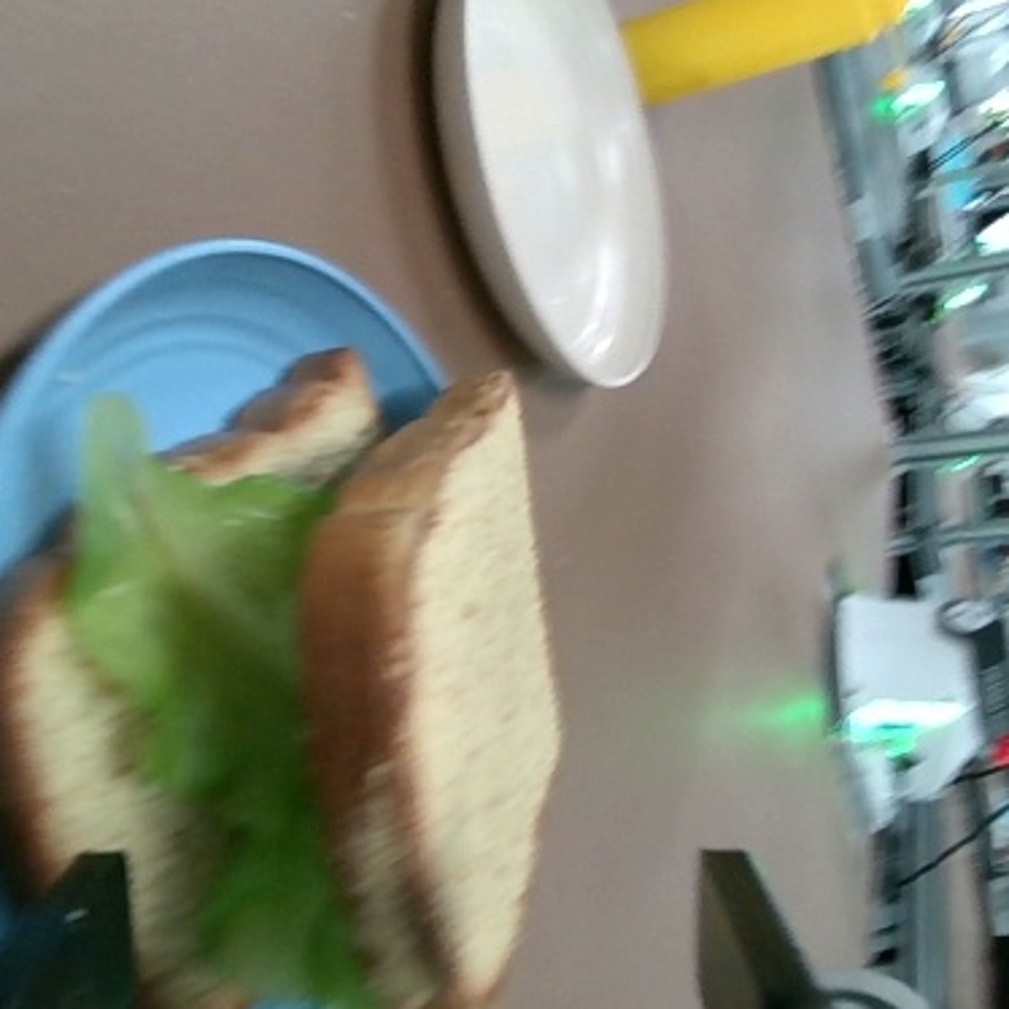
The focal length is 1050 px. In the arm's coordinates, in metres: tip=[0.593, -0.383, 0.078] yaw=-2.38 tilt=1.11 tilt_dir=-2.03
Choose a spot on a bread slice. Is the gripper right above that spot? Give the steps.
Bread slice: pixel (424, 621)
Spot straight below the gripper: (418, 878)
Error right in the picture ~ 0.020 m
Error up in the picture ~ 0.043 m
Picture right, in the arm's axes = (cos(yaw), sin(yaw)) = (cos(-2.38), sin(-2.38)) = (-0.724, -0.690)
Picture up, in the arm's axes = (-sin(yaw), cos(yaw)) = (0.690, -0.724)
Move = error right * picture right + error up * picture up = 0.020 * (-0.724, -0.690) + 0.043 * (0.690, -0.724) = (0.015, -0.045) m
New position = tip + move = (0.593, -0.383) + (0.015, -0.045) = (0.608, -0.428) m
Length of the move = sqrt(0.015**2 + (-0.045)**2) = 0.047 m
Lined up (within 0.02 m)? 0.047 >= 0.02, so no
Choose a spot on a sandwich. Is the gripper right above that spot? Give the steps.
Sandwich: pixel (268, 686)
Spot straight below the gripper: (418, 878)
Error right in the picture ~ 0.018 m, after correcting for the viewing angle (in raw pixels, the point is left of the landing spot)
Error up in the picture ~ 0.032 m
Picture right, in the arm's axes = (cos(yaw), sin(yaw)) = (cos(-2.38), sin(-2.38)) = (-0.724, -0.690)
Picture up, in the arm's axes = (-sin(yaw), cos(yaw)) = (0.690, -0.724)
Move = error right * picture right + error up * picture up = 0.018 * (-0.724, -0.690) + 0.032 * (0.690, -0.724) = (0.009, -0.036) m
New position = tip + move = (0.593, -0.383) + (0.009, -0.036) = (0.602, -0.419) m
Length of the move = sqrt(0.009**2 + (-0.036)**2) = 0.037 m
Lined up (within 0.02 m)? 0.037 >= 0.02, so no
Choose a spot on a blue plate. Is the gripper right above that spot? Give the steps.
Blue plate: pixel (195, 330)
Spot straight below the gripper: (418, 878)
Error right in the picture ~ 0.028 m, after correcting for the viewing angle (in raw pixels, the point is left of the landing spot)
Error up in the picture ~ 0.117 m
Picture right, in the arm's axes = (cos(yaw), sin(yaw)) = (cos(-2.38), sin(-2.38)) = (-0.724, -0.690)
Picture up, in the arm's axes = (-sin(yaw), cos(yaw)) = (0.690, -0.724)
Move = error right * picture right + error up * picture up = 0.028 * (-0.724, -0.690) + 0.117 * (0.690, -0.724) = (0.060, -0.104) m
New position = tip + move = (0.593, -0.383) + (0.060, -0.104) = (0.653, -0.487) m
Length of the move = sqrt(0.060**2 + (-0.104)**2) = 0.120 m
Lined up (within 0.02 m)? 0.120 >= 0.02, so no
